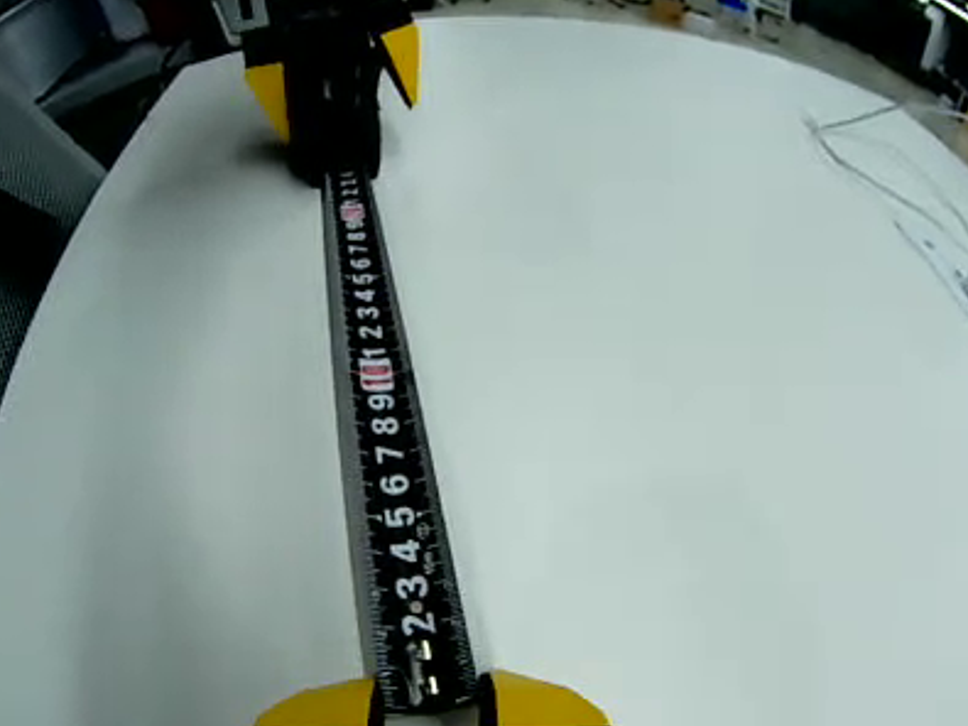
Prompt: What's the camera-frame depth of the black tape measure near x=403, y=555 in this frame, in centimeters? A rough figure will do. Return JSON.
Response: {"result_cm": 14}

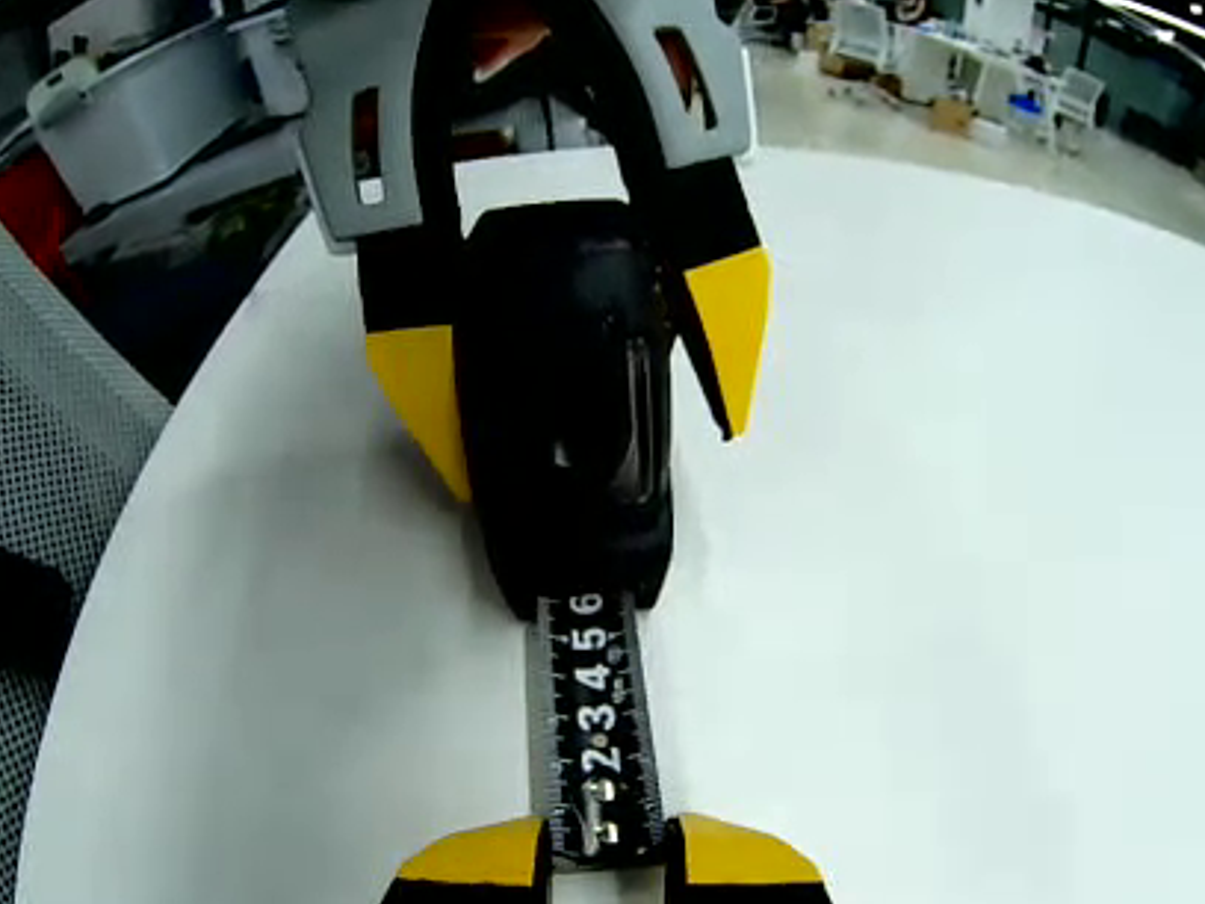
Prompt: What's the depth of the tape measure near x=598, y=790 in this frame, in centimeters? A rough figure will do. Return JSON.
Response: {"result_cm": 12}

